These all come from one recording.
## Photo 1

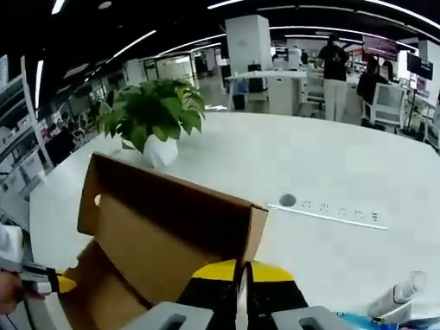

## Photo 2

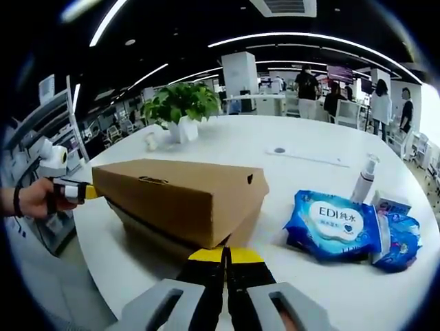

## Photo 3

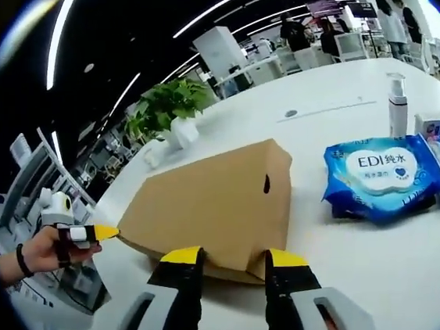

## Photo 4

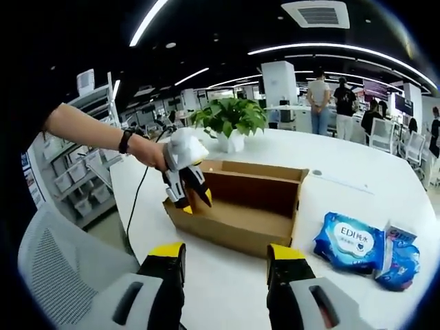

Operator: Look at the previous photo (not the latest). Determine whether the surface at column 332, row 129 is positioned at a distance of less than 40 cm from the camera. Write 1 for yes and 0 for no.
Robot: 1
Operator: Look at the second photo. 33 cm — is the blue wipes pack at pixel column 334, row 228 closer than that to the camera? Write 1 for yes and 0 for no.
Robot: 1
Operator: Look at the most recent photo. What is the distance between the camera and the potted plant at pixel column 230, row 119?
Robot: Approx. 64.8 cm.
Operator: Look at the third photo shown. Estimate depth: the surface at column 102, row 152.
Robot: Approx. 512.0 cm.
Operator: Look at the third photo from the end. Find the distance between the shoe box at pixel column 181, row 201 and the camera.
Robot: Approx. 10.2 cm.
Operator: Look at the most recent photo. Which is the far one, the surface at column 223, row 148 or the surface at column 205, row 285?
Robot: The surface at column 223, row 148.
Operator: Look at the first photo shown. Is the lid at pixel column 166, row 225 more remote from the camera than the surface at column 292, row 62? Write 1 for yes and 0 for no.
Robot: 0
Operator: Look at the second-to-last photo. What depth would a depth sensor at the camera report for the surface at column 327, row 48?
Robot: Approx. 160.7 cm.
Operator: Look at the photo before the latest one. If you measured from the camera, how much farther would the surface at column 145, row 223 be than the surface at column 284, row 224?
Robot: Approx. 4.2 cm.
